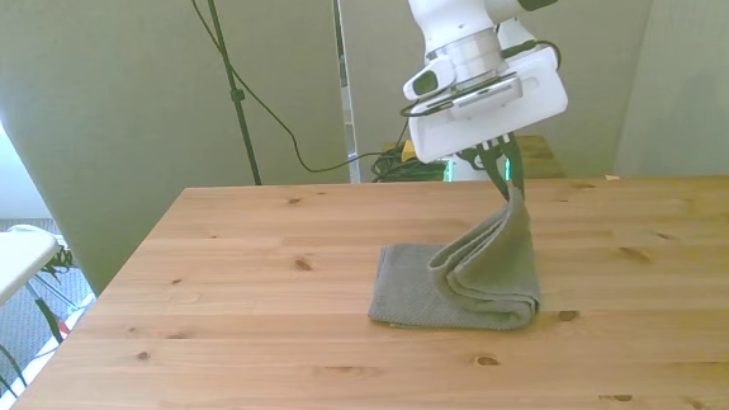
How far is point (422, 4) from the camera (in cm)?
57.5
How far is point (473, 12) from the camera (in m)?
0.574
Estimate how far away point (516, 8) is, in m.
0.625
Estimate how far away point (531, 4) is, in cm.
61.6
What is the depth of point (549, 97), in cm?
61.2
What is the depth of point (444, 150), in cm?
63.6
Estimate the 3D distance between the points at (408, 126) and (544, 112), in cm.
16.8
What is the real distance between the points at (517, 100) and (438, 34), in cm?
12.5
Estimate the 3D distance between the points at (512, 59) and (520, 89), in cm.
3.9
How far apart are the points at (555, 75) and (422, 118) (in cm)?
16.8
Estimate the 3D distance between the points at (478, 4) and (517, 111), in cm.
13.2
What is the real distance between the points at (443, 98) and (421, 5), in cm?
10.7
